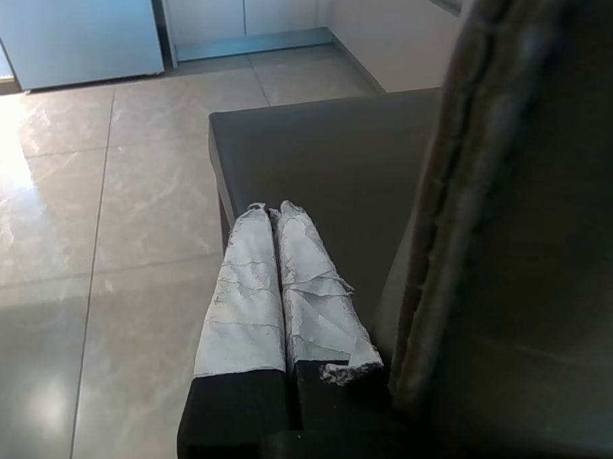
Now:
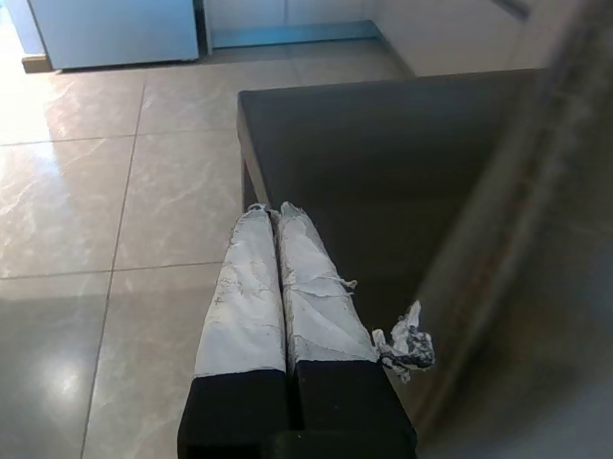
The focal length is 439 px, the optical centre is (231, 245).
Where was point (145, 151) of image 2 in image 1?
[117, 161]
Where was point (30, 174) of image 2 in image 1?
[5, 190]
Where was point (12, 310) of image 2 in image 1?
out of view
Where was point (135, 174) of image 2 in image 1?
[109, 182]
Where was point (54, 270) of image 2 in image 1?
[35, 277]
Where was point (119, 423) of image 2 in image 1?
[106, 413]
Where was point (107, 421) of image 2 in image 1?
[95, 411]
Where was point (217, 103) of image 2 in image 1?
[184, 111]
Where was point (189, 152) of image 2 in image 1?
[160, 159]
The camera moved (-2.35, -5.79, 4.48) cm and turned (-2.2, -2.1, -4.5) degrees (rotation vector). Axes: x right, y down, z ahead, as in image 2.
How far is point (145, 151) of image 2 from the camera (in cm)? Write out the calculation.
Same point in image 1: (117, 161)
Lens distortion: small
Corrected for the turn = (117, 161) rotated by (2.2, 2.1, 4.5) degrees = (141, 136)
Parallax in y = 136 - 151 = -15 px
Pixels from centre = 136 - 245 = -109 px
Depth = (focal length · move down - pixels from centre · move ahead) / parallax = (439 · (-5.79) - (-109) · 4.48) / (-15) = (-2541.81 - (-488.32)) / (-15) = -2053.49 / (-15) = 136.9 cm
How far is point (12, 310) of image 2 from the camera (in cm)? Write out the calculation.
Same point in image 1: out of view, so can't triangulate
Depth by eye ≈ 96.6 cm
